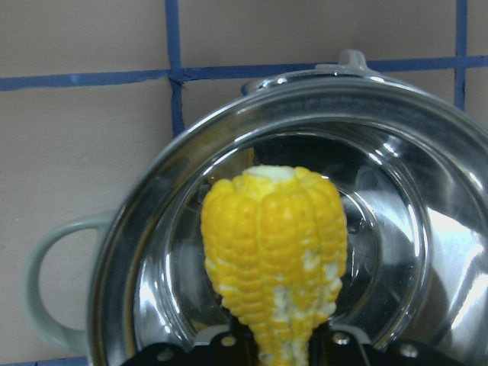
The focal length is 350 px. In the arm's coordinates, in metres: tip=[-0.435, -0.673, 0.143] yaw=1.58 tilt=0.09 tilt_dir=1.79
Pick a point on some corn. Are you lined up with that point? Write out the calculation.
Corn: pixel (275, 234)
Going straight down, the gripper lands at: (246, 235)
Error right in the picture ≈ -0.007 m, ignoring height (the point only appears right of the landing spot because of the viewpoint)
Error up in the picture ≈ 0.047 m
Picture right, in the arm's axes = (cos(yaw), sin(yaw)) = (cos(1.58), sin(1.58)) = (-0.009, 1.000)
Picture up, in the arm's axes = (-sin(yaw), cos(yaw)) = (-1.000, -0.009)
Move = error right * picture right + error up * picture up = -0.007 * (-0.009, 1.000) + 0.047 * (-1.000, -0.009) = (-0.047, -0.007) m
Target = tip + move = (-0.435, -0.673) + (-0.047, -0.007) = (-0.482, -0.680) m
Length of the move = sqrt((-0.047)^2 + (-0.007)^2) = 0.048 m
Lined up (within 0.02 m)? 0.048 >= 0.02, so no
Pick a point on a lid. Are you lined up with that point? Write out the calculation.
Lid: pixel (397, 297)
Going straight down, the gripper lands at: (246, 235)
Error right in the picture ≈ 0.108 m
Error up in the picture ≈ -0.039 m
Picture right, in the arm's axes = (cos(yaw), sin(yaw)) = (cos(1.58), sin(1.58)) = (-0.009, 1.000)
Picture up, in the arm's axes = (-sin(yaw), cos(yaw)) = (-1.000, -0.009)
Move = error right * picture right + error up * picture up = 0.108 * (-0.009, 1.000) + (-0.039) * (-1.000, -0.009) = (0.038, 0.108) m
Target = tip + move = (-0.435, -0.673) + (0.038, 0.108) = (-0.397, -0.565) m
Length of the move = sqrt(0.038^2 + 0.108^2) = 0.114 m
Lined up (within 0.02 m)? 0.114 >= 0.02, so no
